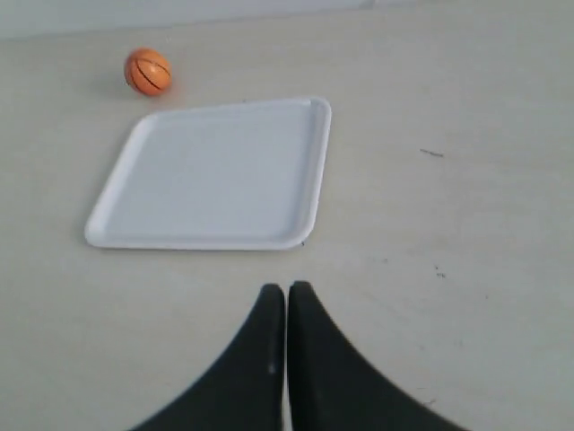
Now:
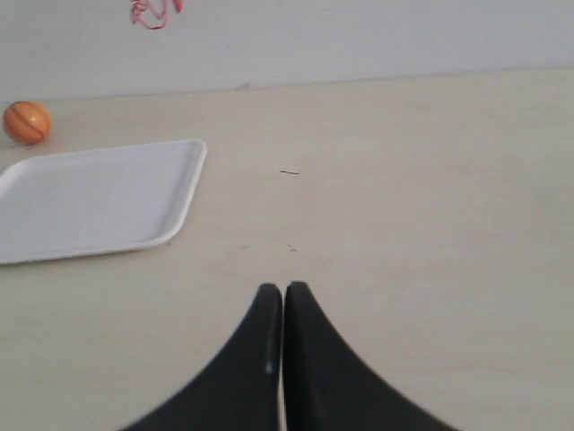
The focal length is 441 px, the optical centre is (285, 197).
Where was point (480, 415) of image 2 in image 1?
out of view
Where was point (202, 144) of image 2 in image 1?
[326, 105]
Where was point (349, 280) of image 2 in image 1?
[508, 327]
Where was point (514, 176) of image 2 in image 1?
out of view
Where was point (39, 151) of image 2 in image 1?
[160, 103]
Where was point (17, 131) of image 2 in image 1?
[139, 87]
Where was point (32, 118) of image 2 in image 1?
[153, 70]
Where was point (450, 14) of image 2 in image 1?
out of view
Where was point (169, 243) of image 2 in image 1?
[301, 244]
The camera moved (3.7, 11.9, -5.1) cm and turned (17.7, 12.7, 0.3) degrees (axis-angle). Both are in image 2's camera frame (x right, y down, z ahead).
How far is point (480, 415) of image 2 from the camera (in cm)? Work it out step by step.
In image 1: out of view, so can't triangulate
Depth ~ 25.2 cm
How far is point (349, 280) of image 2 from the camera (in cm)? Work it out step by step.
In image 1: (508, 327)
Lens distortion: small
Without the rotation = (508, 327) rotated by (-17.7, -12.7, -0.3) degrees = (419, 474)
Parallax in y = 474 - 280 = 194 px
Pixels from centre = 474 - 197 = 277 px
Depth = (focal length * move down - pixels from centre * move ahead) / parallax = (441 * 11.9 - 277 * (-5.1)) / 194 = (5247.9 - (-1412.7)) / 194 = 6660.6 / 194 = 34.3 cm
